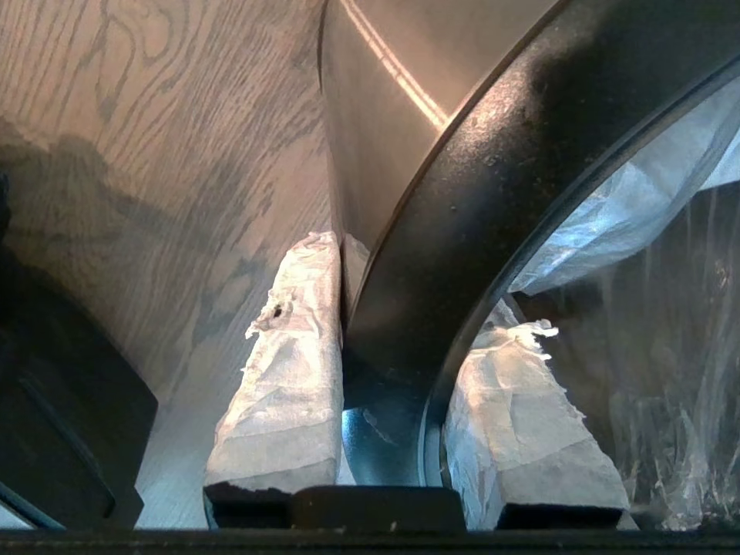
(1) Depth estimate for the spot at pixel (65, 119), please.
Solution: 14.1 inches
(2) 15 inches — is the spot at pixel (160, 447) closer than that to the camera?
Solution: no
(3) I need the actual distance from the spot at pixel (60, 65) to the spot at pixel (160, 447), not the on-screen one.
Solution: 16.2 inches
